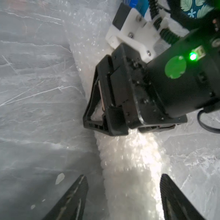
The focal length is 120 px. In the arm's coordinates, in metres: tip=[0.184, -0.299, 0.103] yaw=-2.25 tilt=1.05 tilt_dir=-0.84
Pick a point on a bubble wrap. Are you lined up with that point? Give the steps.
Bubble wrap: pixel (127, 156)
Going straight down, the gripper lands at: (109, 185)
Error right in the image ≈ 0.007 m
Error up in the image ≈ 0.022 m
Image right, in the arm's axes = (cos(yaw), sin(yaw)) = (cos(-2.25), sin(-2.25)) = (-0.628, -0.778)
Image up, in the arm's axes = (-sin(yaw), cos(yaw)) = (0.778, -0.628)
Move = error right × image right + error up × image up = 0.007 × (-0.628, -0.778) + 0.022 × (0.778, -0.628) = (0.013, -0.019) m
Goal = tip + move = (0.184, -0.299) + (0.013, -0.019) = (0.197, -0.318) m
Length of the move = √(0.013² + (-0.019)²) = 0.023 m
Lined up (within 0.02 m)? 0.023 ≥ 0.02, so no
